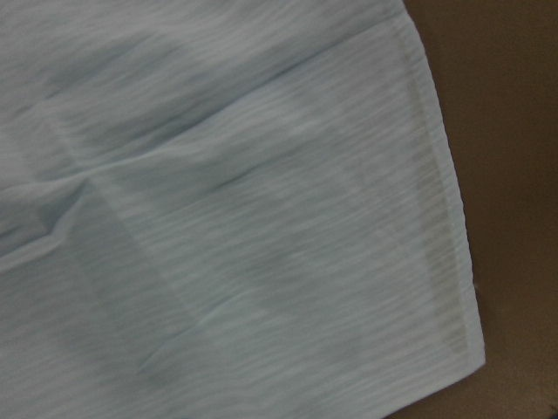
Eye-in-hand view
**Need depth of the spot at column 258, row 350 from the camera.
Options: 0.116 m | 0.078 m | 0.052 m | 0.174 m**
0.174 m

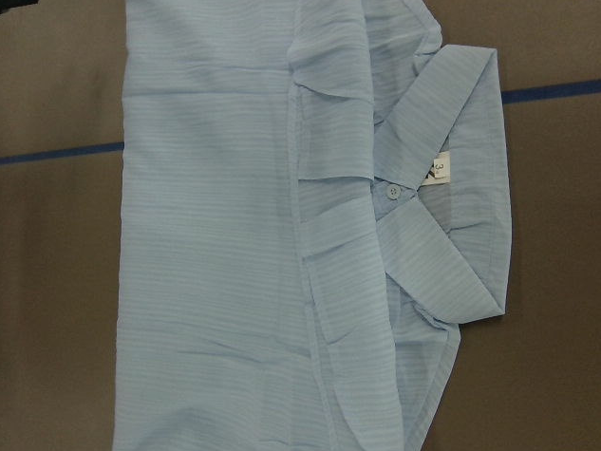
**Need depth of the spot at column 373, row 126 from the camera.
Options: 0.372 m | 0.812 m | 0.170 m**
0.372 m

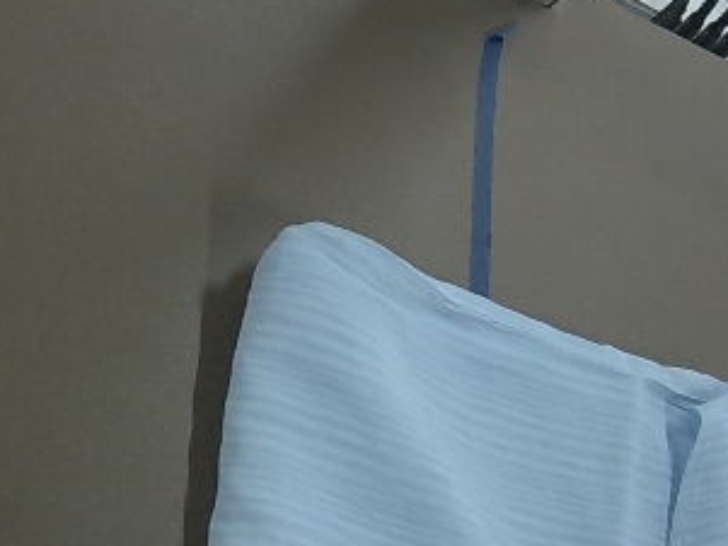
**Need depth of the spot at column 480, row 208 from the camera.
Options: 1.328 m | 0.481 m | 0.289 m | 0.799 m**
0.481 m

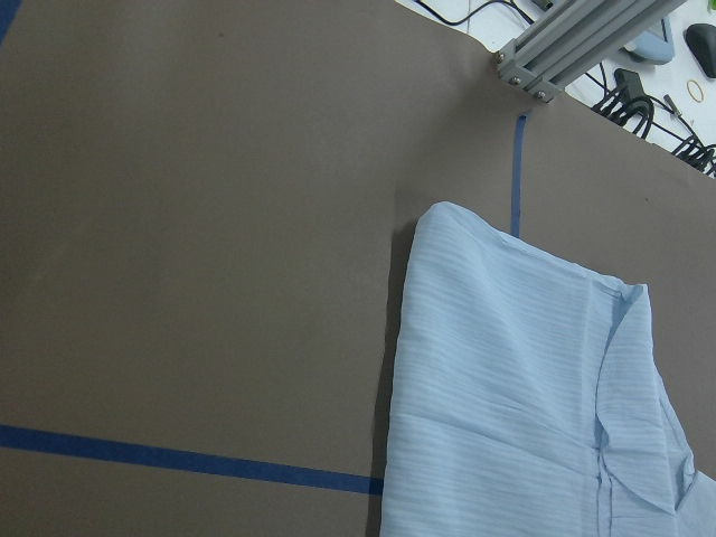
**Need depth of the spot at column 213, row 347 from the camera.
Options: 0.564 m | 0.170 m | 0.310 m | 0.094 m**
0.310 m

